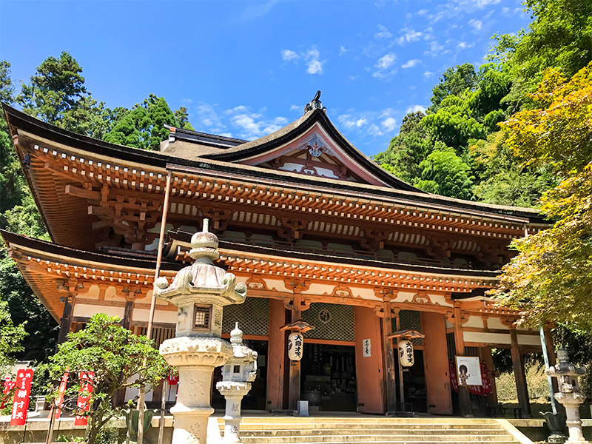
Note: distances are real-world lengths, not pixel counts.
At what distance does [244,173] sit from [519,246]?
7.64 metres

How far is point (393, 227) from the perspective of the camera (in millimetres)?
14430

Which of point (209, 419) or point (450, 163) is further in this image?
point (450, 163)

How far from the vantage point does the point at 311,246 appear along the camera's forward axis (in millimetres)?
14008

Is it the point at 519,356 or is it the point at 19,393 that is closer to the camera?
the point at 19,393

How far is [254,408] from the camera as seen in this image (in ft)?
45.8

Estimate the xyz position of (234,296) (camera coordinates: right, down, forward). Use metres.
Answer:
(-0.75, 0.90, 5.33)

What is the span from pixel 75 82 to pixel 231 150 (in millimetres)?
45093

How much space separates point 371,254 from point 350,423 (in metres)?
5.54

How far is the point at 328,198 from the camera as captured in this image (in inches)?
494

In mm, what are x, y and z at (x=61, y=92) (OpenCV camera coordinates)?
(-26392, -14551, 49375)

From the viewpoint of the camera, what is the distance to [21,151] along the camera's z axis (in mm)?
10219

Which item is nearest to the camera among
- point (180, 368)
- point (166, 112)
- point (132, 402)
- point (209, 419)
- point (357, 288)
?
point (180, 368)

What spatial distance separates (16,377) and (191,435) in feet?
22.3

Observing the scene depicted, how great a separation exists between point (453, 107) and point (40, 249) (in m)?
35.3

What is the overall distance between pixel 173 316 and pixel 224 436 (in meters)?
4.12

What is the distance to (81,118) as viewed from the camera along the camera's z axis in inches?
1781

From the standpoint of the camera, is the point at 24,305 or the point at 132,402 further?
the point at 24,305

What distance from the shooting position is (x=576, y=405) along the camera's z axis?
1045cm

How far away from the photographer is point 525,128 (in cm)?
1066

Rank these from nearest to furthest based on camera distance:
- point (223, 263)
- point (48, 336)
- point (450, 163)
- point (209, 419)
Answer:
point (209, 419) → point (223, 263) → point (48, 336) → point (450, 163)

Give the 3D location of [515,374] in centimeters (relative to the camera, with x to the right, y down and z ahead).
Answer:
(690, 481, 1378)

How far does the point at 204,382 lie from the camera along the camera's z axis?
500 cm
